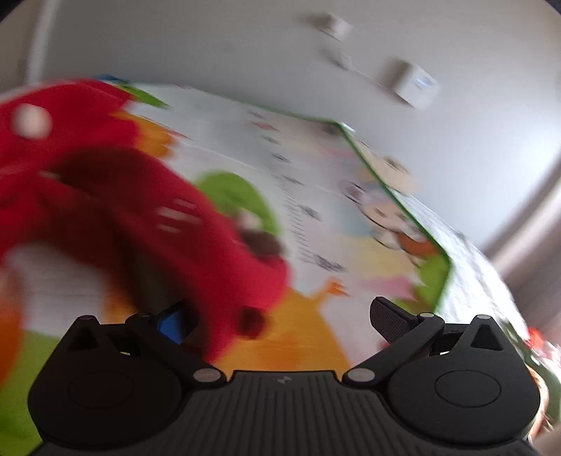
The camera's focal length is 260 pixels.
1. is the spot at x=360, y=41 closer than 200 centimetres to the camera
yes
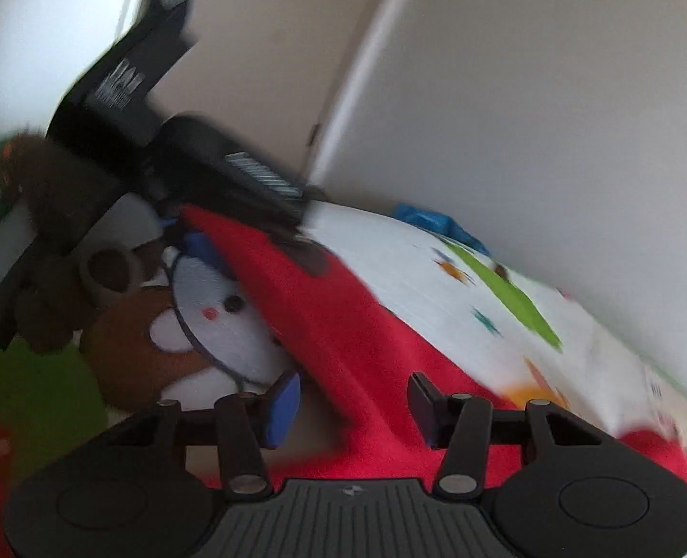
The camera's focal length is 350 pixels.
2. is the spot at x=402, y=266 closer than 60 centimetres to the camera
yes
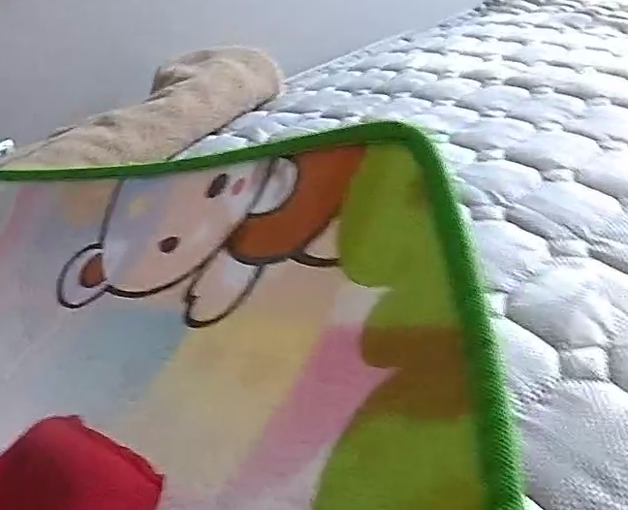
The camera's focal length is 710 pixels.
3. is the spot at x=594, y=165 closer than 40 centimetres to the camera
no
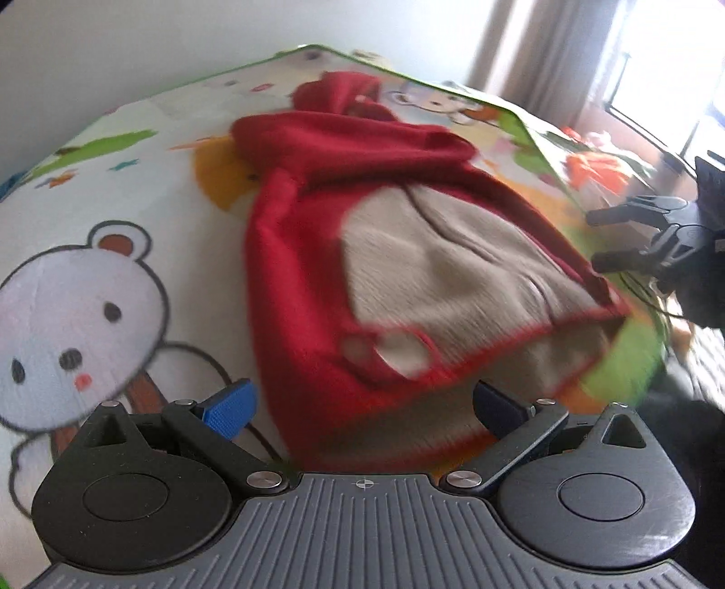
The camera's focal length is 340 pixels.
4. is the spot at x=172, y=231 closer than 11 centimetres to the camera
no
